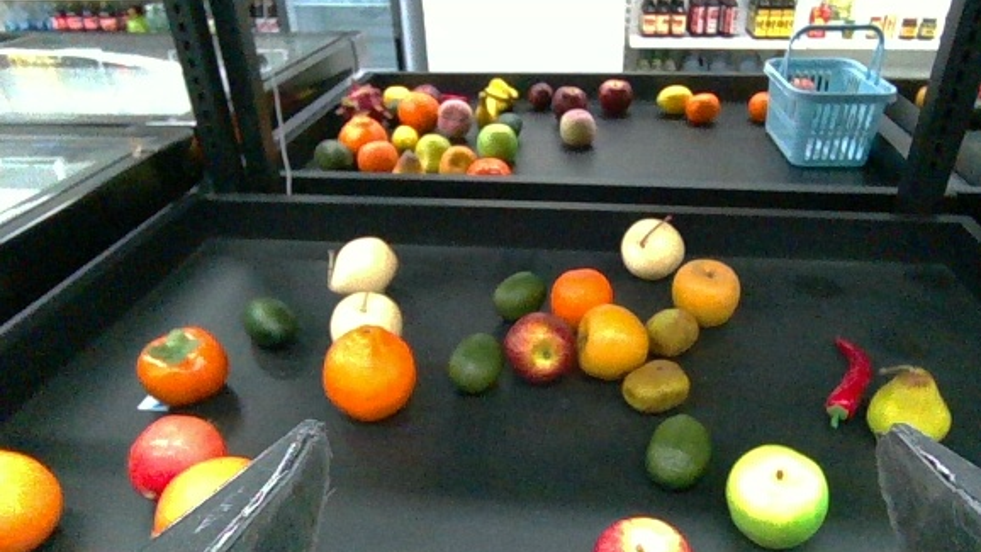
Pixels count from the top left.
To get the blue basket located at (824, 126) to the position of the lemon located at (672, 97), move it in camera terms 23.6 centimeters left, 15.6 centimeters up and 33.8 centimeters forward.
The position of the green apple located at (778, 491), relative to the blue basket located at (824, 126) in the camera's left/right, up/down and forward/back directions, is 36.2 centimeters left, 50.0 centimeters down and 77.5 centimeters back.
Pushing the lemon located at (672, 97) to the pear located at (910, 399) moves it, in depth from the camera, closer
In this picture, the lemon located at (672, 97) is positioned, with respect to the pear located at (910, 399), to the left.
The pear located at (910, 399) is the target; the vertical direction the green apple located at (778, 491) needs to travel in the image is up.
